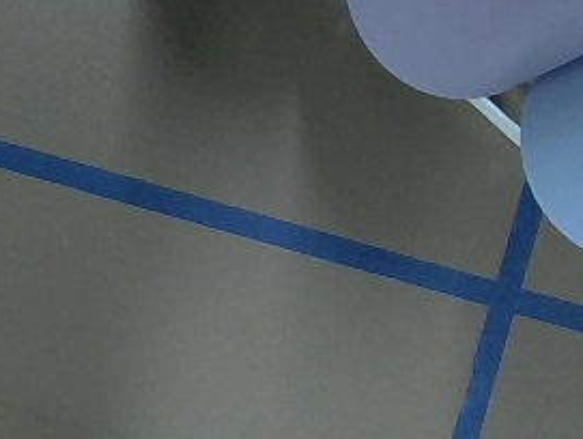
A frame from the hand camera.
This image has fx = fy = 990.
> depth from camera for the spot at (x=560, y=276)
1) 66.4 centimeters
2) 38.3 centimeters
2)
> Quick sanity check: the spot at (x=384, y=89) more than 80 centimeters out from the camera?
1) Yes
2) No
2)
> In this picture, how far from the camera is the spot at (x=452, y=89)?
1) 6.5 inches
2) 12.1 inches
2)
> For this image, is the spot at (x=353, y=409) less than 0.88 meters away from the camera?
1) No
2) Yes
2)
